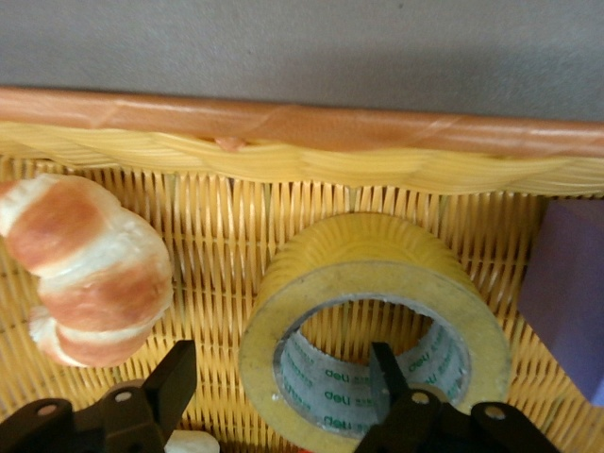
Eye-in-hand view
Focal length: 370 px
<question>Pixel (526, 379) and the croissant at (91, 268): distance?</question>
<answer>Roughly 9.2 inches.</answer>
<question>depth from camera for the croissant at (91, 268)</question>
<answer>Roughly 5.7 inches.</answer>
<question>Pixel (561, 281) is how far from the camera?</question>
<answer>Roughly 6.0 inches.</answer>
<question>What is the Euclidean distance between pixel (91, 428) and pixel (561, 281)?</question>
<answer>Roughly 7.1 inches.</answer>
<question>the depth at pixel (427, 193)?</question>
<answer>Roughly 6.8 inches.</answer>
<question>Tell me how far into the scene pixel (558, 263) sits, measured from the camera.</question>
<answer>Roughly 6.1 inches.</answer>
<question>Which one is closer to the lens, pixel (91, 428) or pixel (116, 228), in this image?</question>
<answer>Pixel (91, 428).</answer>
